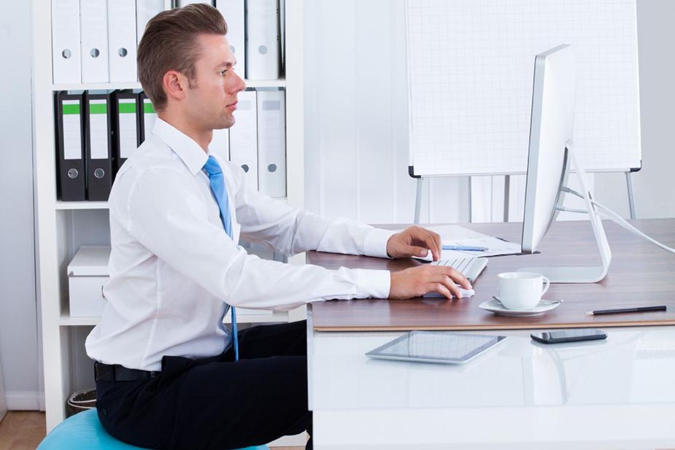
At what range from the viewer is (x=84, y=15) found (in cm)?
470

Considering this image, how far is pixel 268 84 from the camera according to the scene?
15.8 feet

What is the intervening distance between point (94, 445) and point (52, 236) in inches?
86.4

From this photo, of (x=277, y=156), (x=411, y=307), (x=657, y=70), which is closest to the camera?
(x=411, y=307)

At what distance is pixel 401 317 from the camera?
2381 millimetres

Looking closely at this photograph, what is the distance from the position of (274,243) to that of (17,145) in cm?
201

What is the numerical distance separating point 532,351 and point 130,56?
291cm

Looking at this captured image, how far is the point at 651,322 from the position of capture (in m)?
2.28

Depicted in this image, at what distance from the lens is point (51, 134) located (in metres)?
4.80

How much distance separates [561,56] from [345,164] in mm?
2822

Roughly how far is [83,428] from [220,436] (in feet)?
1.18

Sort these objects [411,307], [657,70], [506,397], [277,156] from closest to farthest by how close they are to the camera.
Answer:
[506,397]
[411,307]
[277,156]
[657,70]

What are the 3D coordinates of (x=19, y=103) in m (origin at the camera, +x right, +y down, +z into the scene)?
(-1.10, -0.42, 5.37)

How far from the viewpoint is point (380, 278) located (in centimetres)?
263

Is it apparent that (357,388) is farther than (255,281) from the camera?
No

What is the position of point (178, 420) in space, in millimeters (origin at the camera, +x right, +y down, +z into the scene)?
(-275, 338, 2679)

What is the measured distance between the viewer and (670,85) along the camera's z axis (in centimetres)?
569

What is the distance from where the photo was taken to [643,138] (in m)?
5.99

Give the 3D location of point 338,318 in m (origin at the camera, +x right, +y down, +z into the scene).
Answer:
(0.00, 0.14, 2.38)

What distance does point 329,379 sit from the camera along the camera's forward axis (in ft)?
6.10

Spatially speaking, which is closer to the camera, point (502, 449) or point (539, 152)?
point (502, 449)

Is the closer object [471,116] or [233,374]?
[233,374]

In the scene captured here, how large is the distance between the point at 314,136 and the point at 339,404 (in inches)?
151
